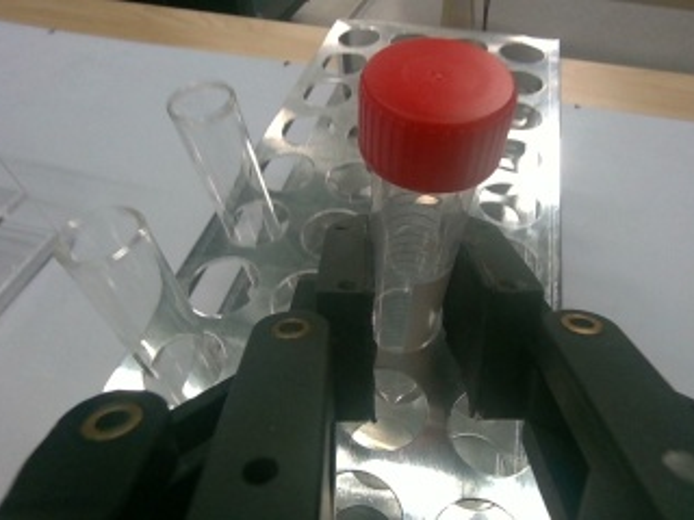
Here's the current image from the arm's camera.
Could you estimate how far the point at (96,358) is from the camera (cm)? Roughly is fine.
The point at (96,358) sits about 20 cm away.
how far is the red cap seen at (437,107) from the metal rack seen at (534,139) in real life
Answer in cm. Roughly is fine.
My estimate is 12 cm.
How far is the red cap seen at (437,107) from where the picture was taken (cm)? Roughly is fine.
About 5 cm.
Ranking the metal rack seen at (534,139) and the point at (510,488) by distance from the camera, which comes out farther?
It's the metal rack seen at (534,139).
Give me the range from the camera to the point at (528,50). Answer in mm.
About 197 mm from the camera.
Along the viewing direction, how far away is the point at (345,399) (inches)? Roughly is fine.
Around 3 in.
